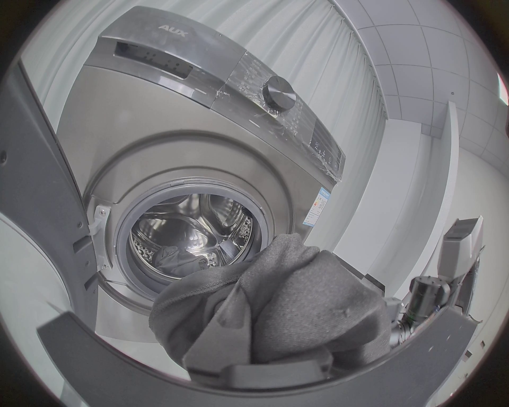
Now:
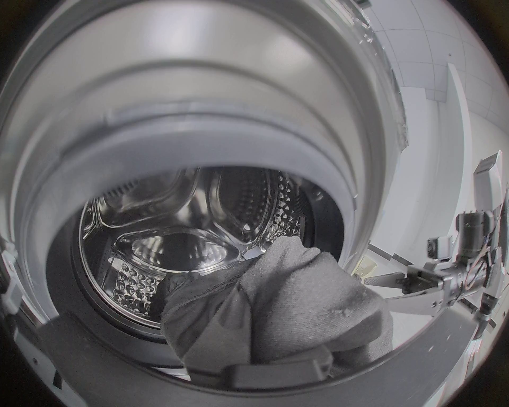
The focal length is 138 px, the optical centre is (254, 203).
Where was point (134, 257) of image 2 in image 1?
[138, 231]
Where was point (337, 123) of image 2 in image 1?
[249, 179]
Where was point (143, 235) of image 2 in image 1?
[151, 216]
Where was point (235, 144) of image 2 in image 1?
[208, 189]
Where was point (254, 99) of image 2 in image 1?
[215, 177]
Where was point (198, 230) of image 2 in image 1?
[190, 219]
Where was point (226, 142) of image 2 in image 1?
[206, 189]
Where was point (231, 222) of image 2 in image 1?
[215, 218]
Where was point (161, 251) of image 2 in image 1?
[159, 230]
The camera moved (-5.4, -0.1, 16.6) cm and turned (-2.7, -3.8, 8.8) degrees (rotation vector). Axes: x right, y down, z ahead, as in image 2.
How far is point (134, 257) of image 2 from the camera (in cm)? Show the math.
Same point in image 1: (138, 231)
Lens distortion: too large to triangulate
Depth: about 30.0 cm
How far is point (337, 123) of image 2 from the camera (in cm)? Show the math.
Same point in image 1: (249, 179)
Lens distortion: too large to triangulate
Depth: about 7.3 cm
